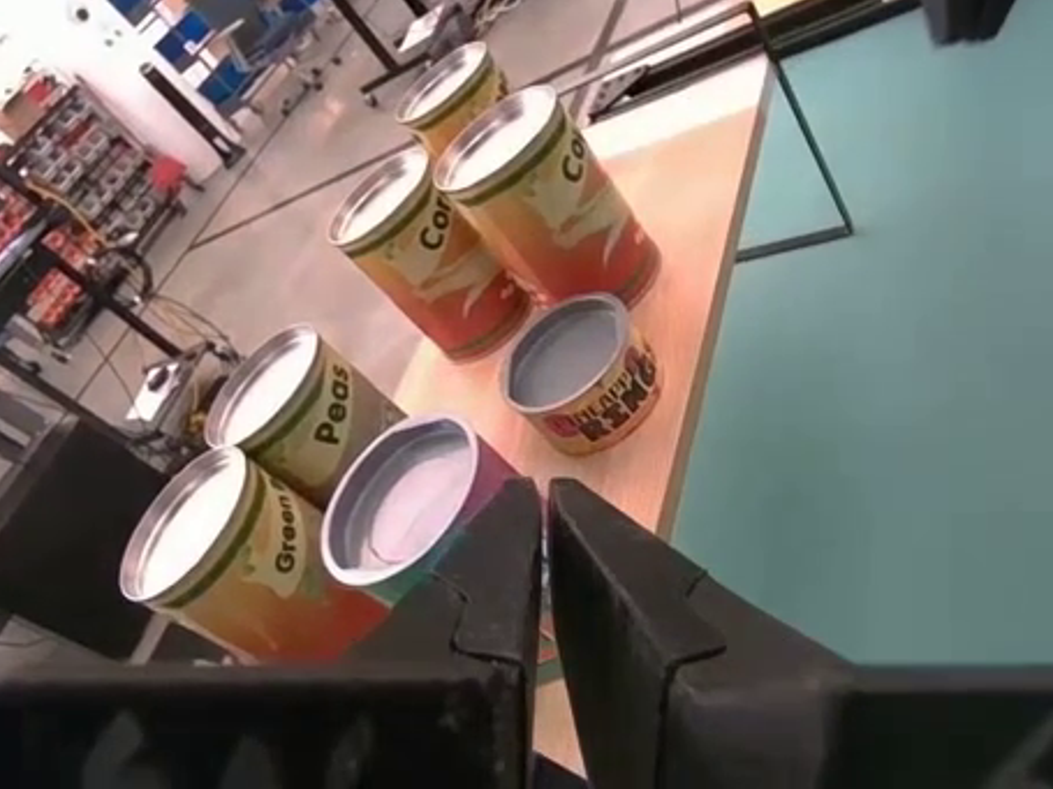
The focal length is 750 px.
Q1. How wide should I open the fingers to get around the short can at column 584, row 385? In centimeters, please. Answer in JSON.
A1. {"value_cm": 6.5}

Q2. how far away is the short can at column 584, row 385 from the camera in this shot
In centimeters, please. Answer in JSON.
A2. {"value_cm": 30.7}

